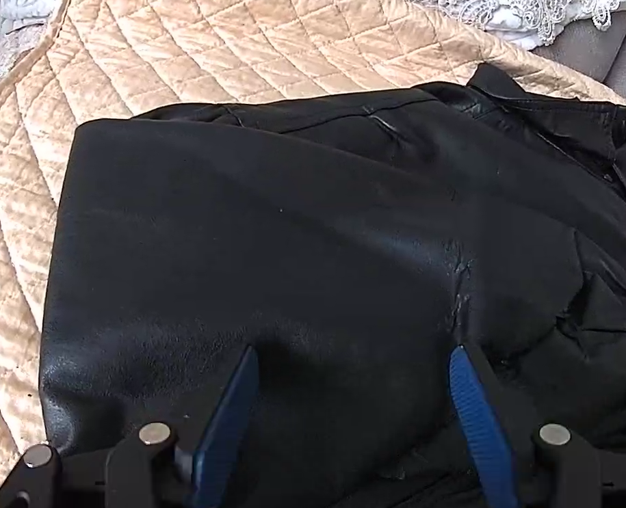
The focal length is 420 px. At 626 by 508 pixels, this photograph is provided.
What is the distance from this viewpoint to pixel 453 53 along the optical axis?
0.948 feet

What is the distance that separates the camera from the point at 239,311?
0.14 metres

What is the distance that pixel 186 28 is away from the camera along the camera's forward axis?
0.26 metres

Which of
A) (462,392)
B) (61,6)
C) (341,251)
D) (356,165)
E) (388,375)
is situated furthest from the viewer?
(61,6)

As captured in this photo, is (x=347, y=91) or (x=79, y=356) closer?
(x=79, y=356)

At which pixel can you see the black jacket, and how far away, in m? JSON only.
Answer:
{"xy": [331, 265], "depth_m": 0.160}

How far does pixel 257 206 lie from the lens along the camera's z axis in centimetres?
16.5

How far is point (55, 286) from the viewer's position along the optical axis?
0.13 meters

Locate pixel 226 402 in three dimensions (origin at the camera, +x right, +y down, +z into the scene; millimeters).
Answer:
(-20, 34, 91)

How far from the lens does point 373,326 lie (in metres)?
0.15

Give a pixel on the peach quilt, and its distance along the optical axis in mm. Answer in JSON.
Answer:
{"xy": [16, 210], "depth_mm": 163}

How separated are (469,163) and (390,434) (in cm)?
16.2

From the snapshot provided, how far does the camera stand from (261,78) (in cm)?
25.1

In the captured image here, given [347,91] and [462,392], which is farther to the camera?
[347,91]

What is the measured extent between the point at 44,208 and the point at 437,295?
178 mm

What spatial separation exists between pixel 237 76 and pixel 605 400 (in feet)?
0.88

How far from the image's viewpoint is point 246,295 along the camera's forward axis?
0.14 m

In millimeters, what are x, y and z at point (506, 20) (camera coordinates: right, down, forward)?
(152, -189, 275)

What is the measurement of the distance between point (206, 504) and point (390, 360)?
0.09 m
